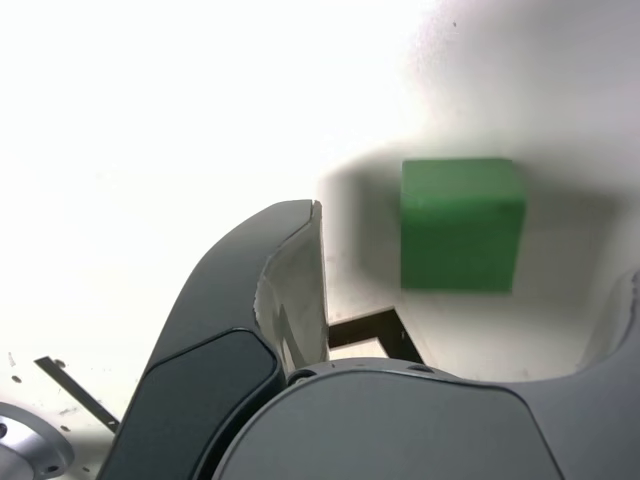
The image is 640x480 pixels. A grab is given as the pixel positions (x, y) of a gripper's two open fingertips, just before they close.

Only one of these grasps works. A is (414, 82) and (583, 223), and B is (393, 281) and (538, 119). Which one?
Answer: B

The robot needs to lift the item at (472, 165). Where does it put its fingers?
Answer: [[375, 211], [532, 208]]

